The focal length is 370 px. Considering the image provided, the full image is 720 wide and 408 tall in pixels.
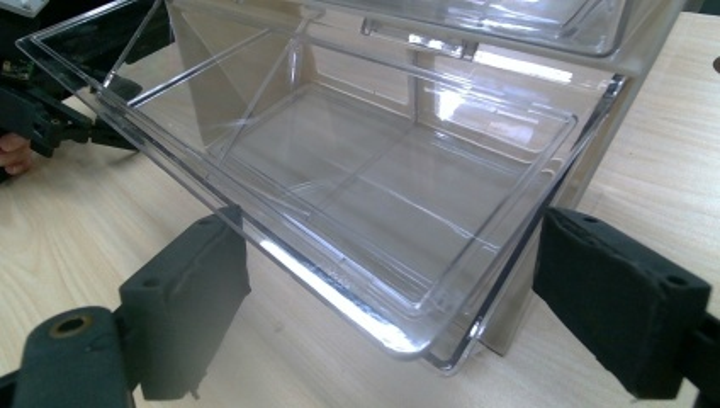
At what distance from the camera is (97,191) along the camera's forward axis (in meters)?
0.303

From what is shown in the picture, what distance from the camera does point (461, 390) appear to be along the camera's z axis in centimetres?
16.7

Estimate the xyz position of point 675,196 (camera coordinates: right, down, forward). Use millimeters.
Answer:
(188, -4, 219)

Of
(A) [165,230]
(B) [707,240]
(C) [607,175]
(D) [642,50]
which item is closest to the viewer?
(D) [642,50]

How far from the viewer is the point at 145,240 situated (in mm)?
258

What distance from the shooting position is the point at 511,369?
0.169 metres

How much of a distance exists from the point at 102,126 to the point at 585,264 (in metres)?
0.350

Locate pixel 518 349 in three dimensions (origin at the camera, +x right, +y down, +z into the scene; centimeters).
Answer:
(7.6, 6.9, 17.5)

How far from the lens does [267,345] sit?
19.4 centimetres

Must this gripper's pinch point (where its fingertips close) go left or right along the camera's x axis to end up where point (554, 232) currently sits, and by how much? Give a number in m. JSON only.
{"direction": "right", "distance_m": 0.037}

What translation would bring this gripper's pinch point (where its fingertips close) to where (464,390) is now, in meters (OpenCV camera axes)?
(0.039, 0.078, 0.054)

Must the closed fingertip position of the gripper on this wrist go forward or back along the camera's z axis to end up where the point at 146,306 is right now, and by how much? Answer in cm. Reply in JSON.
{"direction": "back", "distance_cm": 4.9}

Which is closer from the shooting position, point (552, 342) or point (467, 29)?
point (467, 29)

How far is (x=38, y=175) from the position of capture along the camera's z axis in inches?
12.96

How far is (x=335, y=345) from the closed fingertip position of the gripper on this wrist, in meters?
0.103

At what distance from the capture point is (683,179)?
226 millimetres

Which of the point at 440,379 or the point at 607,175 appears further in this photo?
the point at 607,175

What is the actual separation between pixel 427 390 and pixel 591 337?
0.109 m

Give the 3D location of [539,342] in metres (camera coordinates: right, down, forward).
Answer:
(0.086, 0.066, 0.175)

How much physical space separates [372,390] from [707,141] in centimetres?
26.7

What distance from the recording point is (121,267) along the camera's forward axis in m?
0.245

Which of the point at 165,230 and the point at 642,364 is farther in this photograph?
the point at 165,230

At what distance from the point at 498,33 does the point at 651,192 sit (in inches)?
7.20

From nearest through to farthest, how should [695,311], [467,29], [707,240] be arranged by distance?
[695,311], [467,29], [707,240]

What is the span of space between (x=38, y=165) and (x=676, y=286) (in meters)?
0.451

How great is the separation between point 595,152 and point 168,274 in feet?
0.373

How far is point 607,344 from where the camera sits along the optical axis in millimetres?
75
